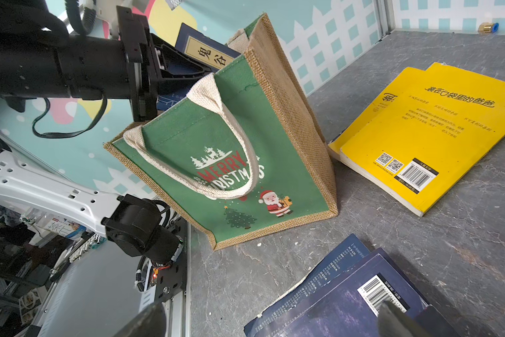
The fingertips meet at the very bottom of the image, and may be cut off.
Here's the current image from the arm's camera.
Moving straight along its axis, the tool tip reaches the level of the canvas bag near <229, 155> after 22.6cm.
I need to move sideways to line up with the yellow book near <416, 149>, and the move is 19.5cm right.
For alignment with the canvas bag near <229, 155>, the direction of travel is left.
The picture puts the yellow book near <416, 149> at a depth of 30.6cm.
